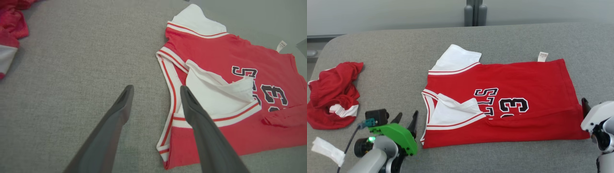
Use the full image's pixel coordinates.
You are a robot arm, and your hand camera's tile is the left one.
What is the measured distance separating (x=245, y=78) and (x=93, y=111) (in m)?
0.226

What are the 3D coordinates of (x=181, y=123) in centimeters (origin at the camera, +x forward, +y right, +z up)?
(14.5, 3.5, -5.1)

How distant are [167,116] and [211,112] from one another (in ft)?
0.215

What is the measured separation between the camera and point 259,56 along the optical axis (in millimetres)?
272

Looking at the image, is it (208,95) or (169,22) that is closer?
(208,95)

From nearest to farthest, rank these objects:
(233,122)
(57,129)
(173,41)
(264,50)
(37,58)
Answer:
(57,129) < (37,58) < (233,122) < (173,41) < (264,50)

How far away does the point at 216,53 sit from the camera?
0.762 feet

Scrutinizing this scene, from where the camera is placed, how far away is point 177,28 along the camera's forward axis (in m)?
0.220

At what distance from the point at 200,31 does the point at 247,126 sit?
198 mm

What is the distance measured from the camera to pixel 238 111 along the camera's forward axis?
0.578 ft

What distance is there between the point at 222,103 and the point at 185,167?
10.5 cm

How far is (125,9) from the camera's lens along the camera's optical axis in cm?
23.0

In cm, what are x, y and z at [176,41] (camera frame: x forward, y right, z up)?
(20.9, 4.1, 7.3)

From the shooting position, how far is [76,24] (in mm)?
183

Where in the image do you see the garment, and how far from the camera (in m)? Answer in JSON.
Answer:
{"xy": [215, 55], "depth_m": 0.229}

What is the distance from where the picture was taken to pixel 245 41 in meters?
0.274

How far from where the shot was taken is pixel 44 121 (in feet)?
0.407

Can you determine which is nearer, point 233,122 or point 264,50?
point 233,122
